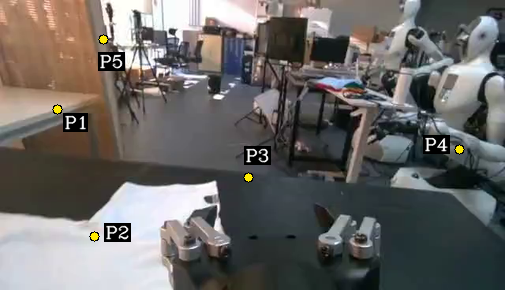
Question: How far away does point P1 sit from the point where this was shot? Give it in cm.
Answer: It's about 91.3 cm away.

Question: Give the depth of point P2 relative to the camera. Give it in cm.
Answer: Looks like 36.7 cm.

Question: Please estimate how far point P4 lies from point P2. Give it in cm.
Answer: Just about 185.9 cm.

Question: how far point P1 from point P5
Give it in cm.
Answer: approx 31.4 cm

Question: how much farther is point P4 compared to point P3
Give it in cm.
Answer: Just about 96.1 cm.

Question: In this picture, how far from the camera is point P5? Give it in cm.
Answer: 97.6 cm or so.

